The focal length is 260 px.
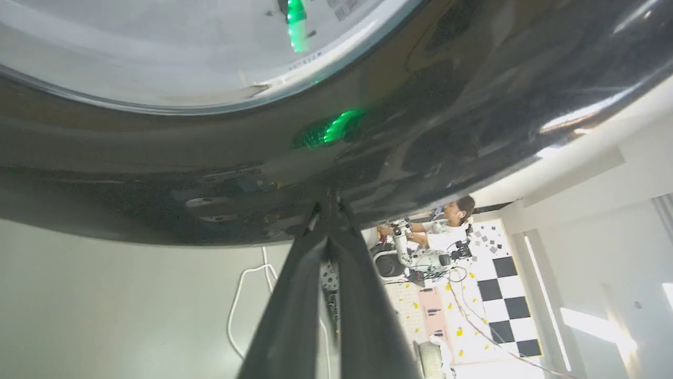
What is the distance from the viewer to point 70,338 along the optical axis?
386 mm

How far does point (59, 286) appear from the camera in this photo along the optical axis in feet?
1.267

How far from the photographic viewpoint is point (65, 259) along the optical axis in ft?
1.317

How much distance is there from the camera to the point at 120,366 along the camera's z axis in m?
0.452

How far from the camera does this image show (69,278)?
402mm

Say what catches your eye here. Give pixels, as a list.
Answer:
- person (447, 231)
